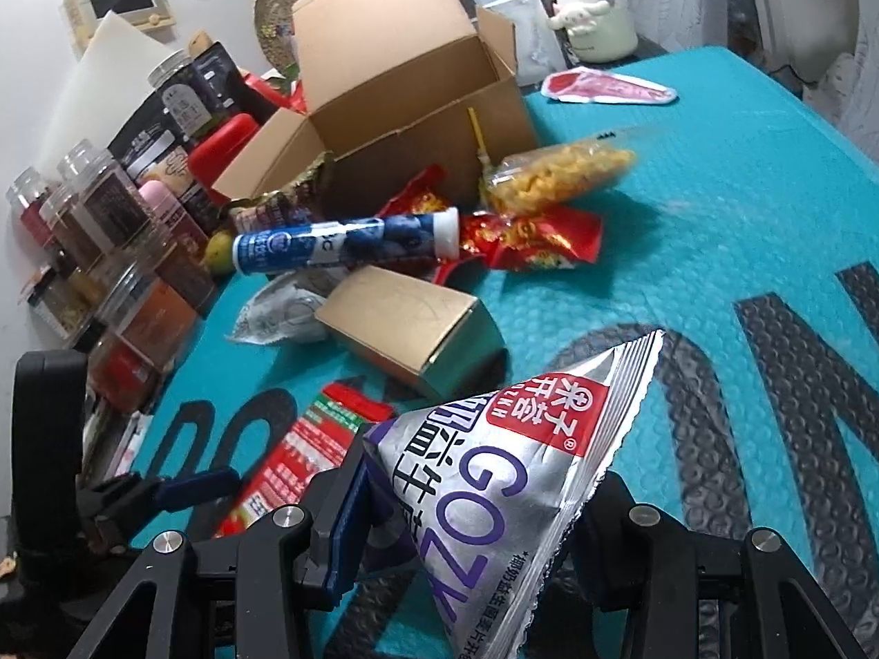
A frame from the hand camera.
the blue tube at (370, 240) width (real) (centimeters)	3
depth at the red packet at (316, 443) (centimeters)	21
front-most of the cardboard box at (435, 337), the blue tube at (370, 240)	cardboard box
